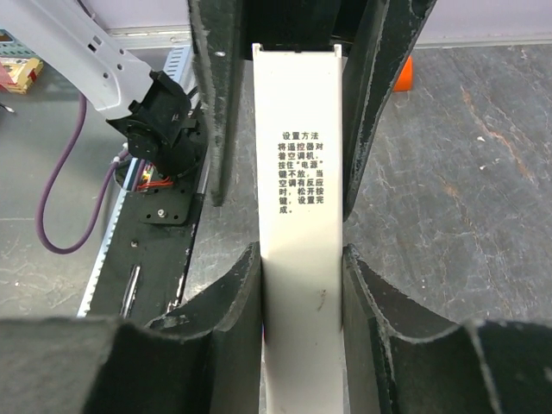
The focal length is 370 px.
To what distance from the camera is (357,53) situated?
13.6 centimetres

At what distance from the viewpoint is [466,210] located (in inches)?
17.68

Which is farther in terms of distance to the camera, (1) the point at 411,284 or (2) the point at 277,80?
(1) the point at 411,284

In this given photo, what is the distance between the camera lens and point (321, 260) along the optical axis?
0.127 meters

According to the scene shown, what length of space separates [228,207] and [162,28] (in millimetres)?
427

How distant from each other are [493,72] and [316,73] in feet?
1.808

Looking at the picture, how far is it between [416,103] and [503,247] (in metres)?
0.244

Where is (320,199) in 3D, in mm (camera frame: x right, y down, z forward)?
(15, -2, 124)

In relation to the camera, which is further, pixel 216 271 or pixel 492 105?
pixel 492 105

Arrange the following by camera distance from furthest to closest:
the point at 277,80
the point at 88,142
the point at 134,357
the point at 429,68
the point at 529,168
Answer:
the point at 88,142
the point at 429,68
the point at 529,168
the point at 277,80
the point at 134,357

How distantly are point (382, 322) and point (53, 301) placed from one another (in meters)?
0.537

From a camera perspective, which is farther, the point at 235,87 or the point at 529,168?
the point at 529,168

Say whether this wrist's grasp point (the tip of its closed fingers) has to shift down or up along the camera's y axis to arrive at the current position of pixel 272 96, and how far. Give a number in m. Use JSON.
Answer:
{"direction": "up", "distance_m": 0.053}

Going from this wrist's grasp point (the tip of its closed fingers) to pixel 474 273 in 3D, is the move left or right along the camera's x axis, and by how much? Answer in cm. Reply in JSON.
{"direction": "right", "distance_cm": 21.9}

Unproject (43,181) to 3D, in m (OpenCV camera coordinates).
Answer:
(-0.354, -0.039, 0.602)

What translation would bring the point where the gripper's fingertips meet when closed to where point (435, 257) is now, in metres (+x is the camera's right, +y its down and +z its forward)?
(0.179, 0.043, 0.281)

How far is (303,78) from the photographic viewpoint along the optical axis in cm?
11.9

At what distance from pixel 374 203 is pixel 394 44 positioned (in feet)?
1.215

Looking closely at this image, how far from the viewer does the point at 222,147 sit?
0.132 meters

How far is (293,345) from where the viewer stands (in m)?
0.130

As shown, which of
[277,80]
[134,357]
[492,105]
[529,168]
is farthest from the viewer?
[492,105]

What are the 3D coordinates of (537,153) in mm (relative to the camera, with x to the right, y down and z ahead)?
(349, -72, 464)

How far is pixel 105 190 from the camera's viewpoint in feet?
1.831

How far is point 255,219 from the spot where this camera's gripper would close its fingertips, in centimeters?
35.5

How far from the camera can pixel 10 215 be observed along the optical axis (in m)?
0.583

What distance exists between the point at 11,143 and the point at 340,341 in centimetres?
71.2

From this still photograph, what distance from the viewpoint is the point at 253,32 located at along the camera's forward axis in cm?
16.1
